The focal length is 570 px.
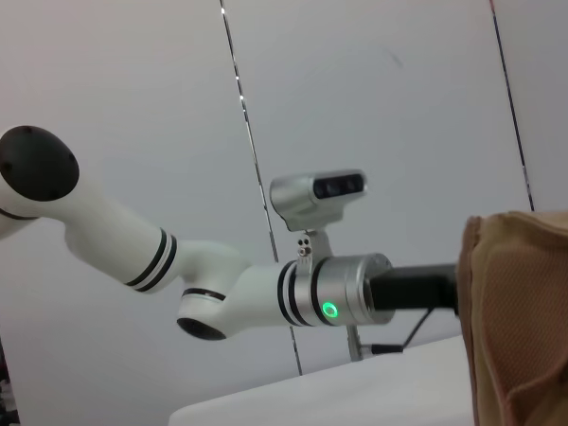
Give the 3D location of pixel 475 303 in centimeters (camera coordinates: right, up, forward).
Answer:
(10.5, -4.9, 31.4)

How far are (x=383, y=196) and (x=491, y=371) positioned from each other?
555 millimetres

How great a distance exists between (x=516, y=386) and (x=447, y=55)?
0.653 metres

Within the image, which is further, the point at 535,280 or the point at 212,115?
the point at 212,115

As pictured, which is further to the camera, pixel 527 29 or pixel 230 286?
pixel 527 29

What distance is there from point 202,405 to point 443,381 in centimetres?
31.9

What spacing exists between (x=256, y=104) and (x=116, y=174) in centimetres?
21.7

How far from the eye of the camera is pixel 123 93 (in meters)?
0.794

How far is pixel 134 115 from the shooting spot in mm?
796

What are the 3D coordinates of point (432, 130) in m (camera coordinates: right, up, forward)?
(0.220, 0.123, 0.851)

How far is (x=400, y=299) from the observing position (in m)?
0.431

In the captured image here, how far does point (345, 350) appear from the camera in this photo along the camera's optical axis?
84.1cm

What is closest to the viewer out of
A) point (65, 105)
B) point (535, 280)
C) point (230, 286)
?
point (535, 280)

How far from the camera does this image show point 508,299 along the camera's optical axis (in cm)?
30.1

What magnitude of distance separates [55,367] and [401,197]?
542 millimetres

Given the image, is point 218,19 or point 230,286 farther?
point 218,19

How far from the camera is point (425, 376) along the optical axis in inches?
28.04

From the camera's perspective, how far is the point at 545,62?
2.632 feet

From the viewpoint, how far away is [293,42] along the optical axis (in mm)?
822

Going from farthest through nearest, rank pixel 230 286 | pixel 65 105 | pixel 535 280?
pixel 65 105 > pixel 230 286 > pixel 535 280

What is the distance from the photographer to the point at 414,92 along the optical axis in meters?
0.846

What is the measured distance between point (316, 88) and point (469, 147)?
0.807 feet

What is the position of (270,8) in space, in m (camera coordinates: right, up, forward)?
(-0.019, 0.289, 0.817)
